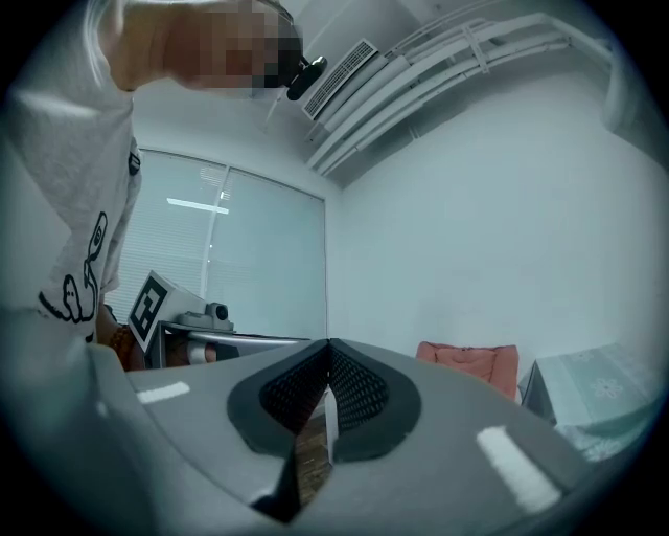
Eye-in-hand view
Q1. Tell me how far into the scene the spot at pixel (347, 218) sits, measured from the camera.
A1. 1935 millimetres

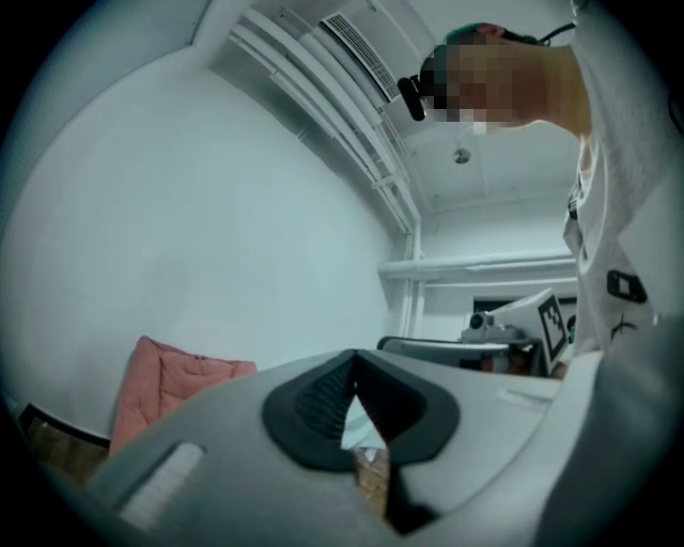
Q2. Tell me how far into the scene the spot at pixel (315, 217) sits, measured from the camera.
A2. 1395 millimetres

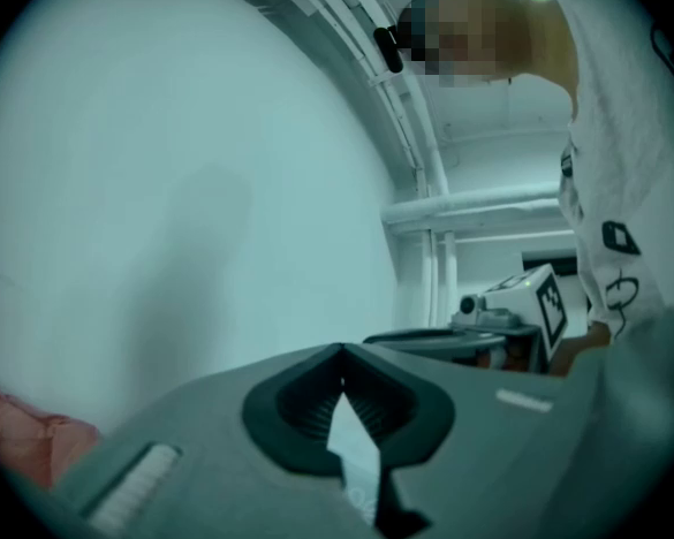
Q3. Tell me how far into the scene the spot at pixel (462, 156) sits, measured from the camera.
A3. 1382 millimetres

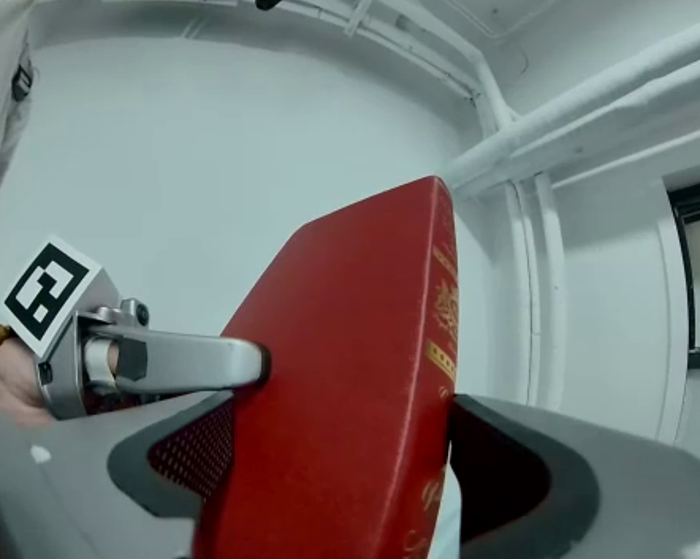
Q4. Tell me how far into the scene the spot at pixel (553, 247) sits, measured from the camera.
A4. 1031 millimetres

